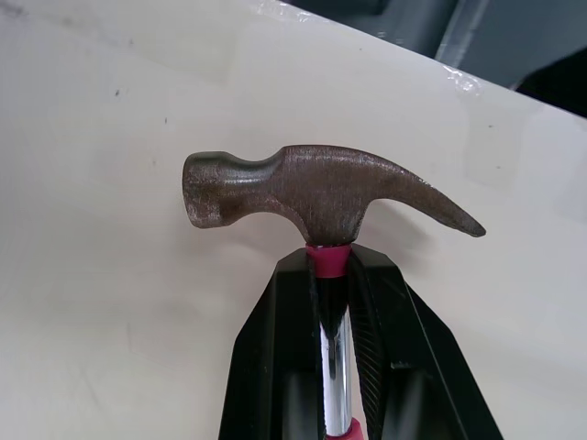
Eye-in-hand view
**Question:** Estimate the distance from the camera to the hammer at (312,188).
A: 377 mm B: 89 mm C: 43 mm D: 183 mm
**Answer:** B

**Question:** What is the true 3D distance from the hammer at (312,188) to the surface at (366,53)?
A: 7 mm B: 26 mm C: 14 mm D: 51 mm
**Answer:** D

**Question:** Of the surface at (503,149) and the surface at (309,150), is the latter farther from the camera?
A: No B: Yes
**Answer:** A

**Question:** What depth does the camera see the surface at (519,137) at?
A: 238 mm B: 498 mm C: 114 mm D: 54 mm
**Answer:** C

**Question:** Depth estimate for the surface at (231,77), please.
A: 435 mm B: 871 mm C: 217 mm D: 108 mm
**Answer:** D

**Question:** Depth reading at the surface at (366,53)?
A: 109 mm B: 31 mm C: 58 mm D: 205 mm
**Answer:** A

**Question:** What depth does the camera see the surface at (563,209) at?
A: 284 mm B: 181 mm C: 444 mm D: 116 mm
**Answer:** D

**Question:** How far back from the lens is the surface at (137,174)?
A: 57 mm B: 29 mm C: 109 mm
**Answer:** C

